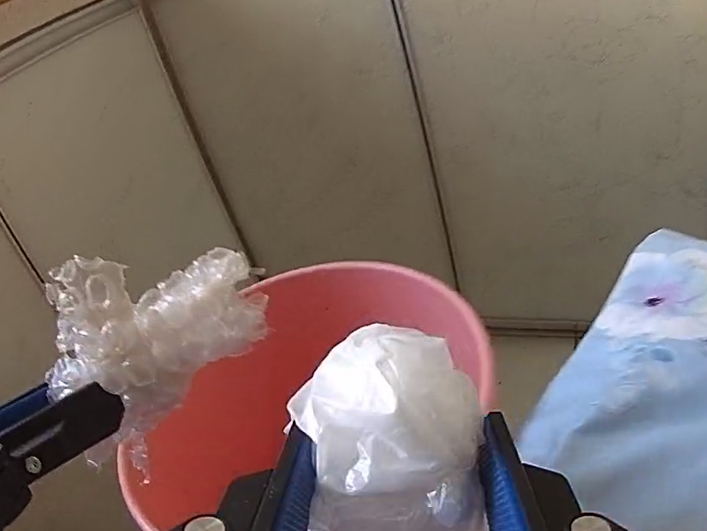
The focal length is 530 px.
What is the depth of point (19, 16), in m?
0.448
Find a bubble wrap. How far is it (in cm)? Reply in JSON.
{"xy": [145, 349], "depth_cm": 14.6}
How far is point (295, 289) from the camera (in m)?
0.372
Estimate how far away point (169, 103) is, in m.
0.737
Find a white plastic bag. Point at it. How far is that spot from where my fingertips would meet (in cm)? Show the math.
Where the fingertips would meet: pixel (399, 441), depth ≈ 12.9 cm
White plastic bag: pixel (387, 411), depth ≈ 10.0 cm
Ahead = object depth - fingertip depth = 10.0 - 12.9 = -2.9 cm
Right of the fingertips ≈ -0.3 cm
Down from the fingertips ≈ -1.4 cm
Straight-line distance = √(ahead² + right² + down²) = √((-2.9)² + (-0.3)² + (-1.4)²) = 3.2 cm
